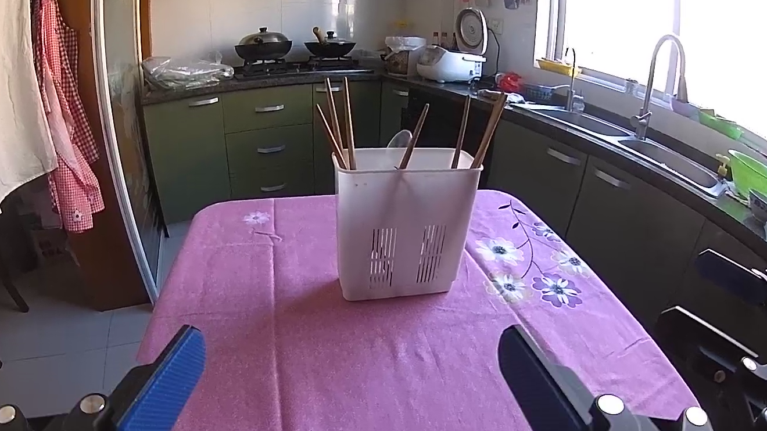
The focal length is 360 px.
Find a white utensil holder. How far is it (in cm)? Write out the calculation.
Pixel: (404, 223)
Edge pixels: (337, 225), (469, 220)
Apparent size = √((469 − 337)² + (225 − 220)²) = 132 px
True size ≈ 13.7 cm
Distance = focal length × true size / apparent size = 360 × 13.7 / 132 = 37.4 cm
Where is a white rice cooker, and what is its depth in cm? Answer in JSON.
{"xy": [446, 66], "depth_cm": 152.3}
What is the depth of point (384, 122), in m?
1.945
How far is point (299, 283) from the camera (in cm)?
42.6
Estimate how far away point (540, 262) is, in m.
0.463
